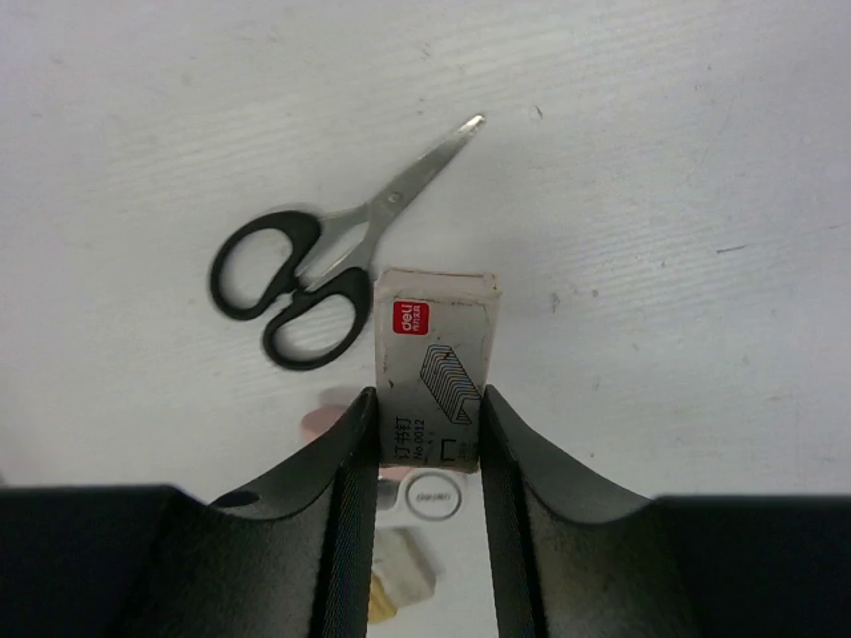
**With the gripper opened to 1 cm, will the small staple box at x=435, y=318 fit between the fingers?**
no

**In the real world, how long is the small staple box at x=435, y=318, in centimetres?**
approximately 5.1 cm

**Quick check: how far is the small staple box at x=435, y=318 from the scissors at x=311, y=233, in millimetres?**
approximately 83 mm

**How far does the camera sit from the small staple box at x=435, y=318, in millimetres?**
approximately 123 mm

